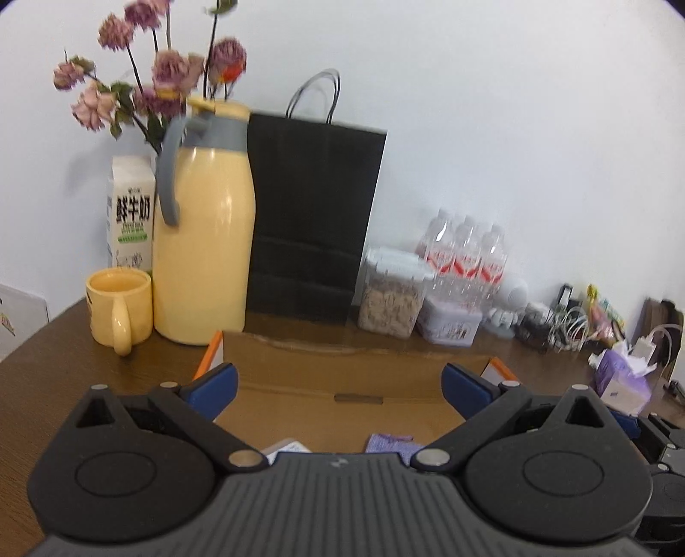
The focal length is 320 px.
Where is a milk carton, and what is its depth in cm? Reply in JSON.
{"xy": [132, 198], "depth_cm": 40.3}
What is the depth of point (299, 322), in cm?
53.0
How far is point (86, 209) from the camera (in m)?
0.552
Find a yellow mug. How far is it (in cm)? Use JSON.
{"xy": [132, 316], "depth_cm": 33.2}
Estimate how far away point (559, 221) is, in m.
0.638
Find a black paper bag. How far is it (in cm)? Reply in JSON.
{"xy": [315, 172], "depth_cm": 47.9}
